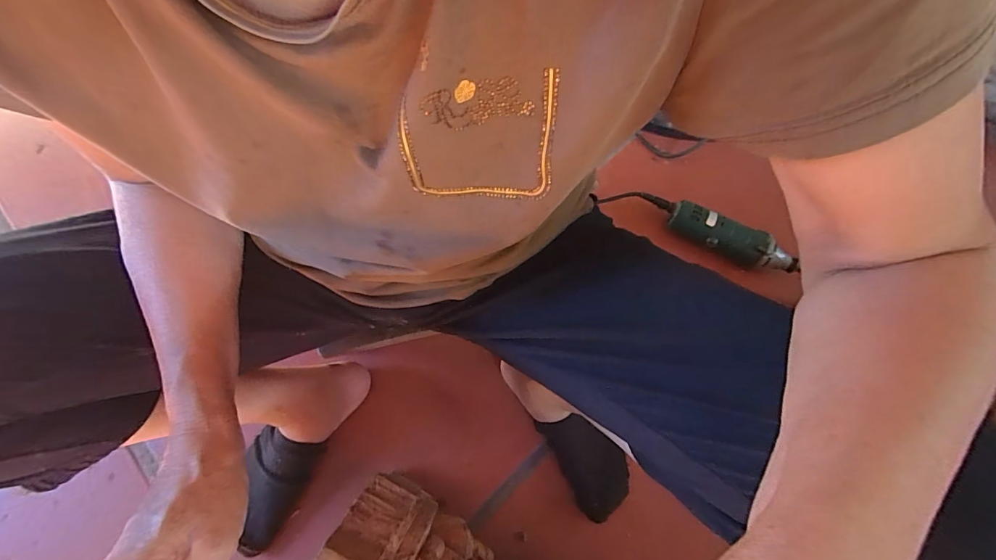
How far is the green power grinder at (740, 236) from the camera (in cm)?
65.8
